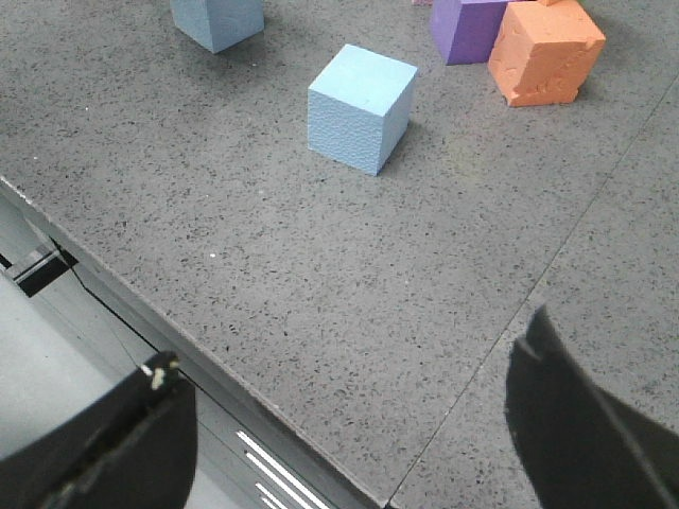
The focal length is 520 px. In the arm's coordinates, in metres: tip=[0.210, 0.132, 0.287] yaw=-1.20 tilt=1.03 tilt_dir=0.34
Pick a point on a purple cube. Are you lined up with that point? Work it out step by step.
Purple cube: pixel (465, 25)
Going straight down, the gripper lands: below the image
Offset right in the image ≈ 0.116 m
Offset up in the image ≈ 0.381 m
Image right, in the arm's axes = (cos(yaw), sin(yaw)) = (cos(-1.20), sin(-1.20)) = (0.362, -0.932)
Image up, in the arm's axes = (-sin(yaw), cos(yaw)) = (0.932, 0.362)
Move = offset right × image right + offset up × image up = 0.116 × (0.362, -0.932) + 0.381 × (0.932, 0.362) = (0.397, 0.030) m
Target = tip + move = (0.210, 0.132) + (0.397, 0.030) = (0.607, 0.162) m
Length of the move = √(0.397² + 0.030²) = 0.398 m
Lined up (within 0.02 m)? 0.398 ≥ 0.02, so no
